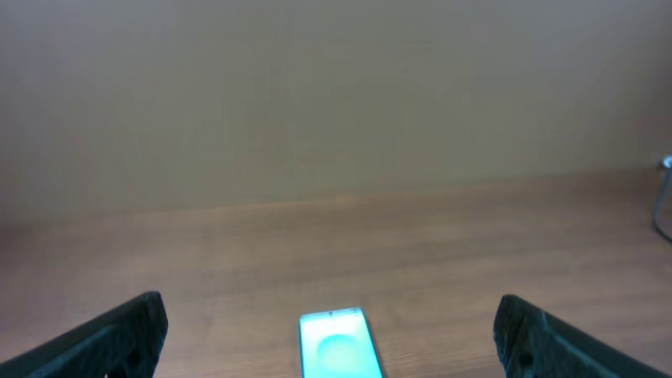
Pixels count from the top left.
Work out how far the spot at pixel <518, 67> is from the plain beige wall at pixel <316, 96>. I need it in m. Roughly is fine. Just about 0.36 metres.
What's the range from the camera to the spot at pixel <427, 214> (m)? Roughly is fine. Its depth is about 0.56 metres.
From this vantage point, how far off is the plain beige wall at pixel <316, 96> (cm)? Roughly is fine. Maybe 57 centimetres.
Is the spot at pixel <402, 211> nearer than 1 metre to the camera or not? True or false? true
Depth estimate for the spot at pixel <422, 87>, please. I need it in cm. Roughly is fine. Around 58 centimetres.
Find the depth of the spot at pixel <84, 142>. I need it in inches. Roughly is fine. About 22 inches.
